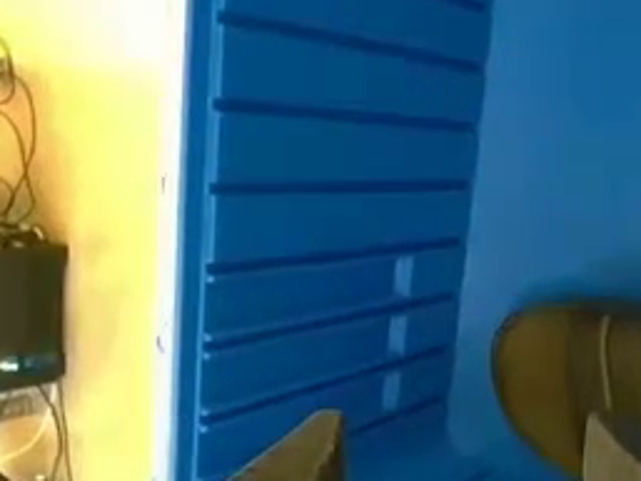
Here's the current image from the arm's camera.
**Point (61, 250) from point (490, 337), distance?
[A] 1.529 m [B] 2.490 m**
B

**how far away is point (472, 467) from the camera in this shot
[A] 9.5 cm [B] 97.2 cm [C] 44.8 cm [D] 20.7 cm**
C

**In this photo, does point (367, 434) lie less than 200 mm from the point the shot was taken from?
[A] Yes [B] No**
B

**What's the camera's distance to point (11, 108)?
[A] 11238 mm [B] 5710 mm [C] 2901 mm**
C

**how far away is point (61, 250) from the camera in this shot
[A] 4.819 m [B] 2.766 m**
B

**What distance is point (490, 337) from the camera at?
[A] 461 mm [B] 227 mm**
A

